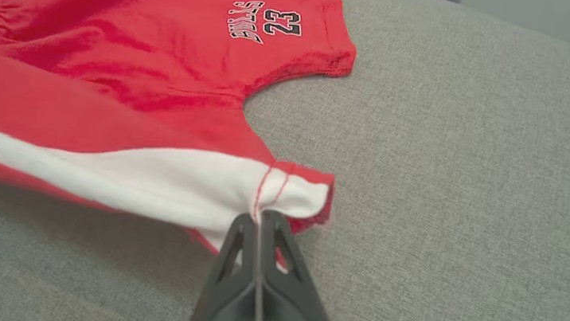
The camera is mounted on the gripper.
<question>Need to know if pixel (x=98, y=39) is further from the camera than pixel (x=408, y=298).
1: Yes
2: No</question>
<answer>1</answer>
<question>how far away is pixel (x=250, y=21) from the camera in this shot
1: 34.2cm
2: 153.4cm
3: 56.5cm
4: 93.1cm</question>
<answer>1</answer>
<question>What distance separates pixel (x=413, y=264) from the camera?
1: 23.9cm
2: 15.1cm</question>
<answer>1</answer>
<question>Is pixel (x=148, y=193) in front of pixel (x=545, y=51), as seen from the camera?
1: Yes
2: No</question>
<answer>1</answer>
<question>distance from camera to pixel (x=72, y=216)?
1: 9.0cm
2: 38.1cm
3: 14.6cm
4: 23.6cm</question>
<answer>4</answer>
<question>Distance, pixel (x=148, y=193) to pixel (x=250, y=21)?
1: 13.8cm
2: 24.8cm</question>
<answer>2</answer>
